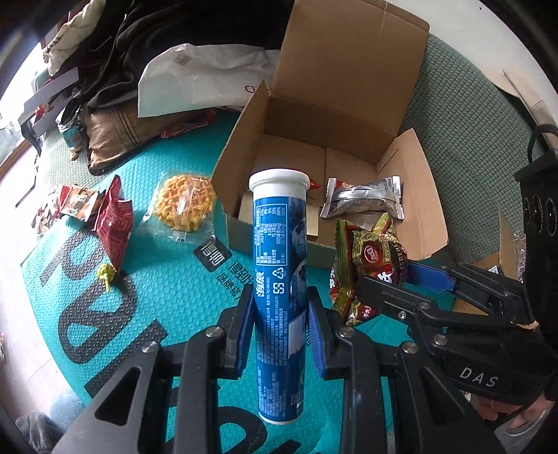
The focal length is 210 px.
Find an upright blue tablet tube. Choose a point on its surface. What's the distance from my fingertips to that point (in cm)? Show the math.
Where the fingertips would meet: pixel (278, 292), depth ~ 13.1 cm
Upright blue tablet tube: pixel (279, 279), depth ~ 9.9 cm
Ahead = object depth - fingertip depth = 9.9 - 13.1 = -3.2 cm
Right of the fingertips ~ 0.1 cm
Down from the fingertips ~ -1.4 cm
Total distance = sqrt(ahead**2 + right**2 + down**2) = sqrt((-3.2)**2 + 0.1**2 + (-1.4)**2) = 3.5 cm
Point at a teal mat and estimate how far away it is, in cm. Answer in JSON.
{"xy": [167, 297], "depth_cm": 22.5}
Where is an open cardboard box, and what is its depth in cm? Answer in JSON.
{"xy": [349, 115], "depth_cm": 30.2}
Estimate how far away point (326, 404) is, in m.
0.200
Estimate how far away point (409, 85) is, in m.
0.241
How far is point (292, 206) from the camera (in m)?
0.104
